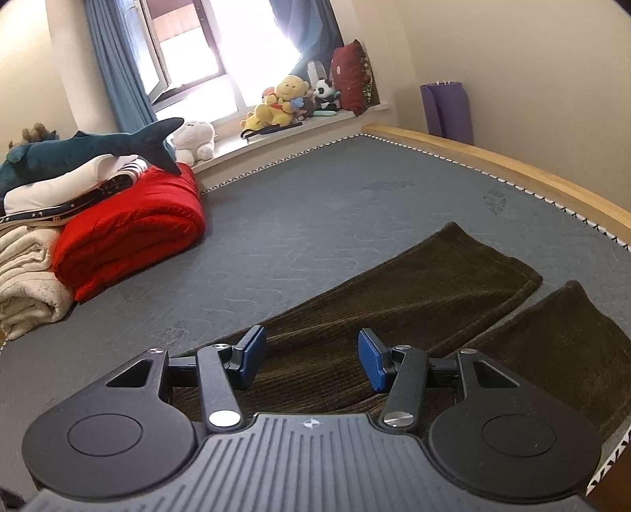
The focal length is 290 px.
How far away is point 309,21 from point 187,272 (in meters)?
1.547

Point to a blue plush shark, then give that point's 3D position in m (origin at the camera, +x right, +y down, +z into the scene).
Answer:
(91, 149), at (-0.720, -0.370, 0.690)

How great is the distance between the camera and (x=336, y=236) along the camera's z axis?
60.3 cm

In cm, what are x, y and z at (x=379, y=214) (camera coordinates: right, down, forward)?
(13.5, -11.3, 63.3)

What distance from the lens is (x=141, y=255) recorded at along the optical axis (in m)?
0.746

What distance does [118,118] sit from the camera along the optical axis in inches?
47.30

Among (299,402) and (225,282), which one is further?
(225,282)

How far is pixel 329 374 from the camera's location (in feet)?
1.063

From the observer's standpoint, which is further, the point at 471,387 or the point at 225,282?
the point at 225,282

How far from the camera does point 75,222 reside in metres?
0.647

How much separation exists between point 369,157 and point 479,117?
1.828 feet

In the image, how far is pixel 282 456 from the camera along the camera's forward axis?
0.047 meters

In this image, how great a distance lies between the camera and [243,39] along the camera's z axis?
142.1cm

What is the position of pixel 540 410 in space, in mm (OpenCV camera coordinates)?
(54, 35, 50)

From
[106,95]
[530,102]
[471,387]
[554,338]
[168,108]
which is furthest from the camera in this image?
[168,108]

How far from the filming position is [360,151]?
110.2cm

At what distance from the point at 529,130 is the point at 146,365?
1.242 meters

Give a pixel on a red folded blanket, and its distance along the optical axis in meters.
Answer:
[130, 236], 0.695 meters

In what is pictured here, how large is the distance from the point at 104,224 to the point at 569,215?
108.7 centimetres
